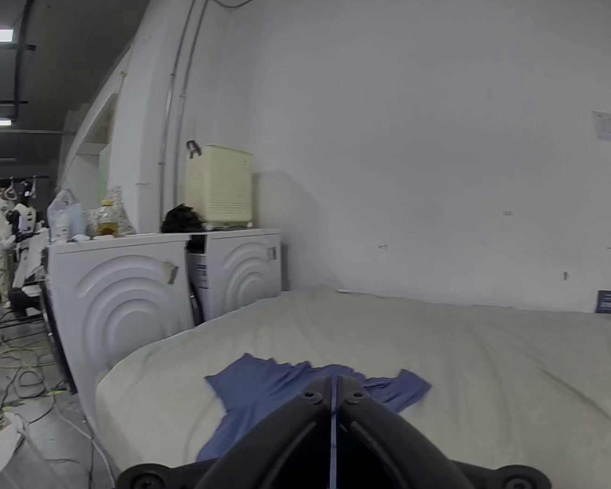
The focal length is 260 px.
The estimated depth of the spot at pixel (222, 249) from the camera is 1.189 meters.
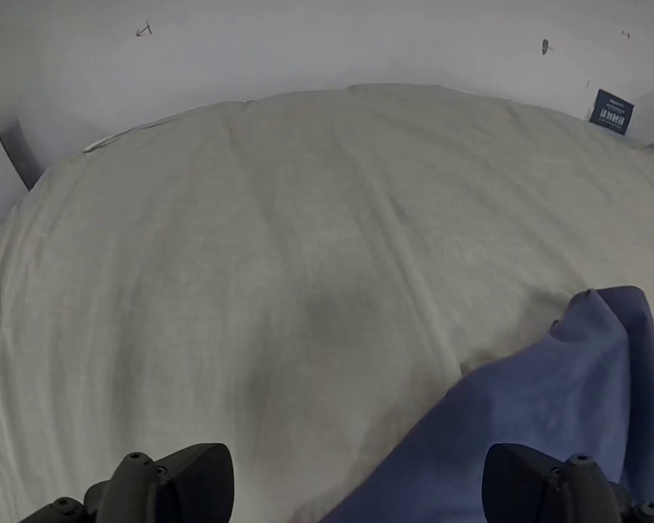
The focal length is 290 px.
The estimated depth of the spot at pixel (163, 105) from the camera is 0.664 meters.
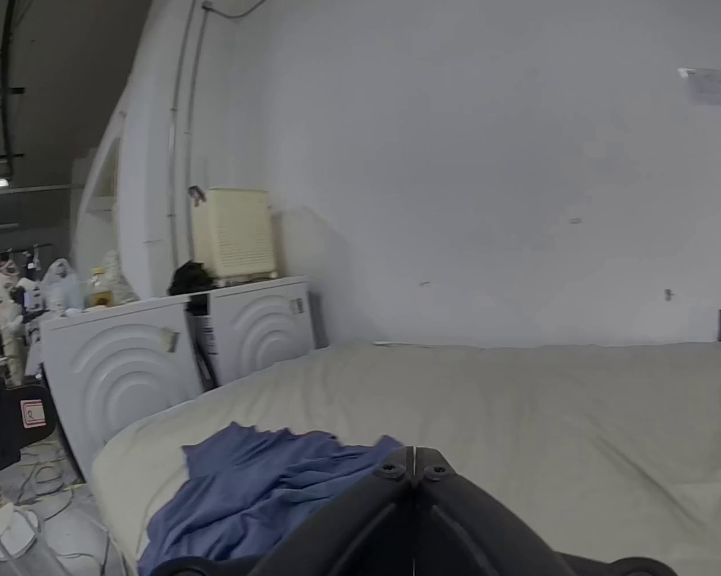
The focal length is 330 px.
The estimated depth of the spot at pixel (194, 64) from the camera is 1.919 meters.
